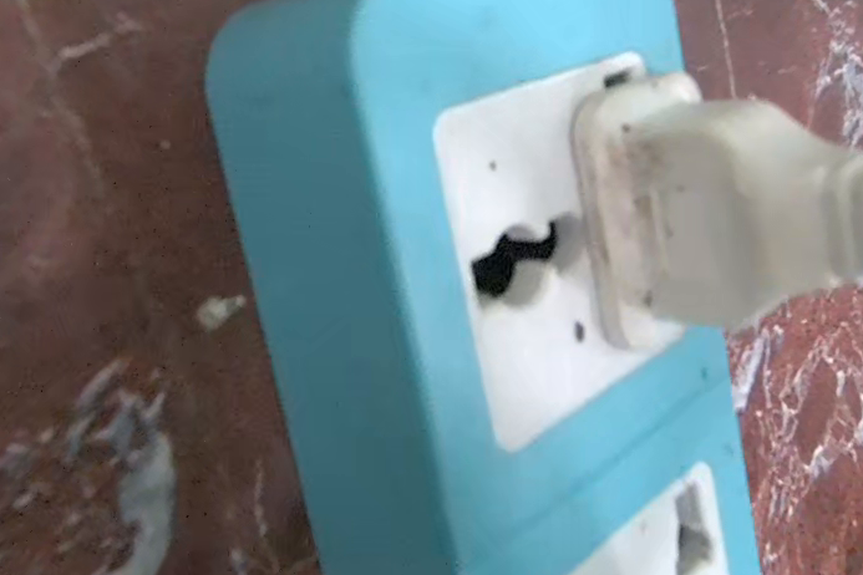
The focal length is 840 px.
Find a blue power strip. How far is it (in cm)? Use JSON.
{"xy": [451, 522], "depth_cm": 8.2}
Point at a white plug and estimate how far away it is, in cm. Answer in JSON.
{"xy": [742, 215], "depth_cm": 8.3}
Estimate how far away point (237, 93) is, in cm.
9.0
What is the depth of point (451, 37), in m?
0.082
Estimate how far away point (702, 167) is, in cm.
8.5
